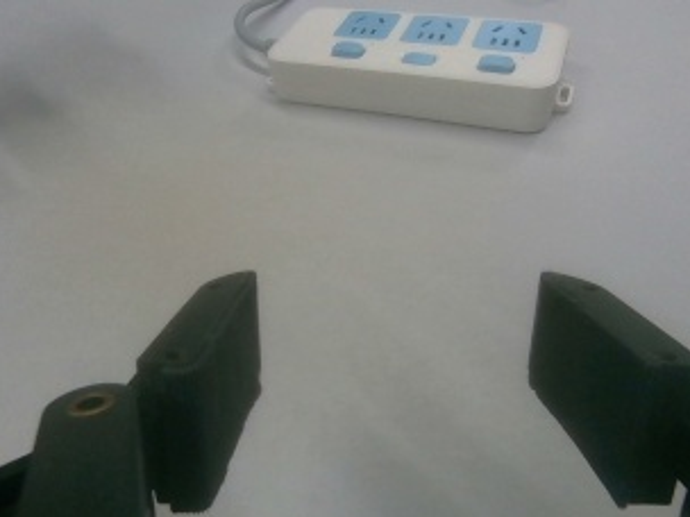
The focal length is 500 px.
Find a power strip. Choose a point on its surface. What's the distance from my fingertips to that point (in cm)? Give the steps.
Where the fingertips would meet: at (392, 300), depth: about 11.2 cm
Power strip: at (455, 69), depth: about 26.0 cm
Ahead = object depth - fingertip depth = 26.0 - 11.2 = 14.8 cm
Right of the fingertips: about 4.5 cm
Down from the fingertips: about -11.4 cm
Straight-line distance = sqrt(ahead^2 + right^2 + down^2) = sqrt(14.8^2 + 4.5^2 + (-11.4)^2) = 19.2 cm
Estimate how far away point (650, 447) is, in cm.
6.9
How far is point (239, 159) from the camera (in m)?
0.278
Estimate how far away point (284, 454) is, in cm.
17.2
